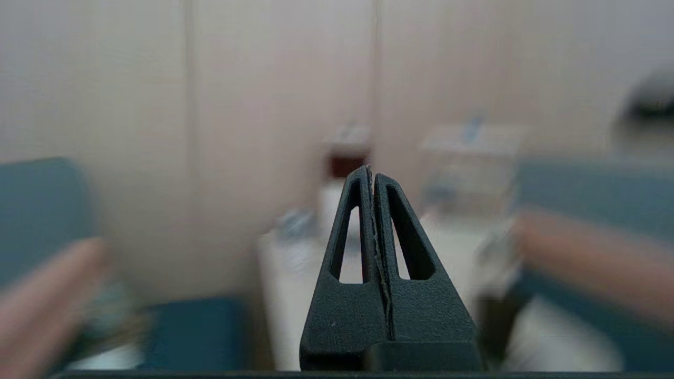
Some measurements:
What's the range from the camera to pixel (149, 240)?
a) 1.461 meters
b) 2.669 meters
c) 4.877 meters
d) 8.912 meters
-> a
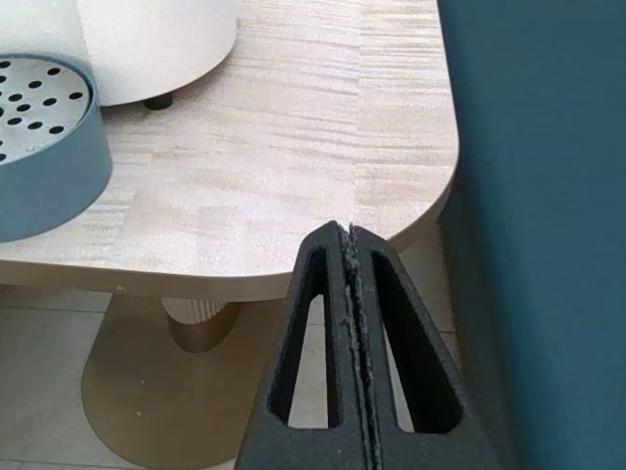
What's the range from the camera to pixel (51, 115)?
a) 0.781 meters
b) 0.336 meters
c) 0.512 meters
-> b
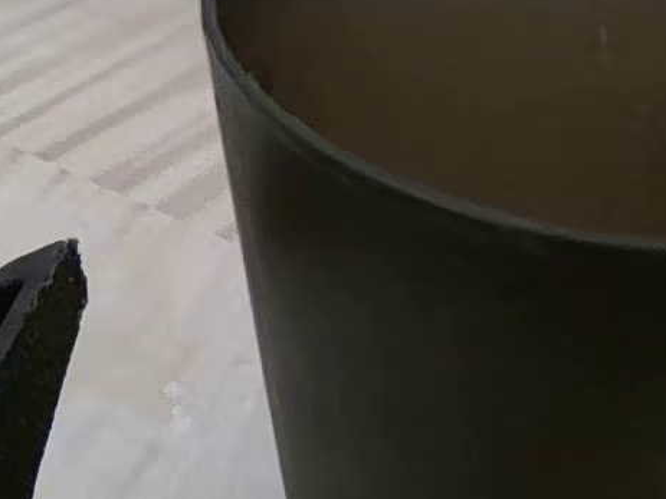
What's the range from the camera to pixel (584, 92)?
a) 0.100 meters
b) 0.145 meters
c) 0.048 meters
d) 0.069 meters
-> b
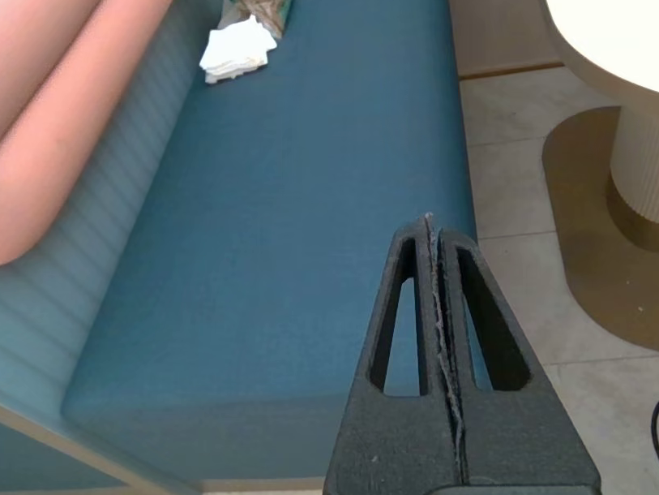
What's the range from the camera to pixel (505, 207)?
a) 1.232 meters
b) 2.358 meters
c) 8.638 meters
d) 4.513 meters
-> a
